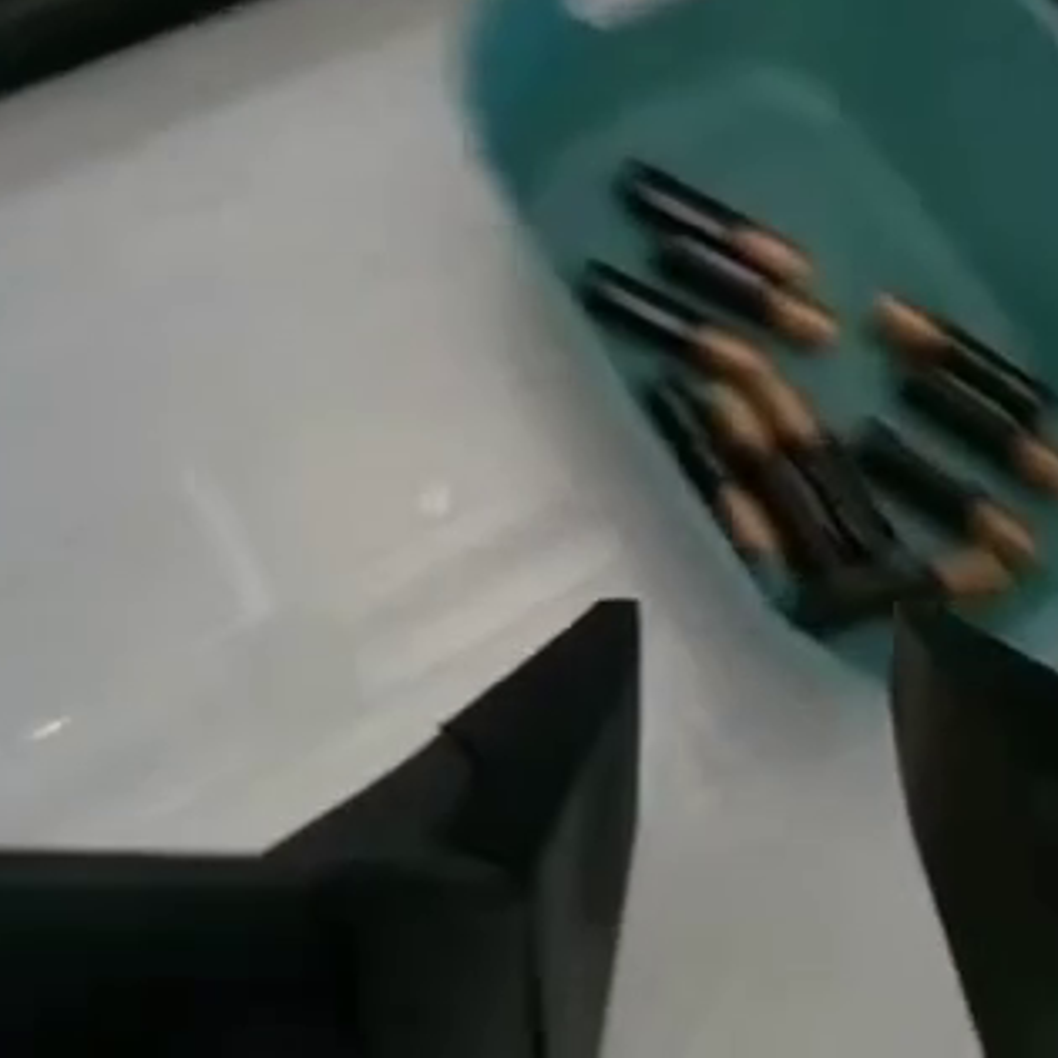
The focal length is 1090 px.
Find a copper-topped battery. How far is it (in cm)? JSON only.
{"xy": [666, 203], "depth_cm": 23.6}
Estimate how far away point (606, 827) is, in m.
0.08
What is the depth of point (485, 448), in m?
0.23
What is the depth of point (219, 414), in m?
0.23
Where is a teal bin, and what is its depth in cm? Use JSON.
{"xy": [784, 35], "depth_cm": 24.3}
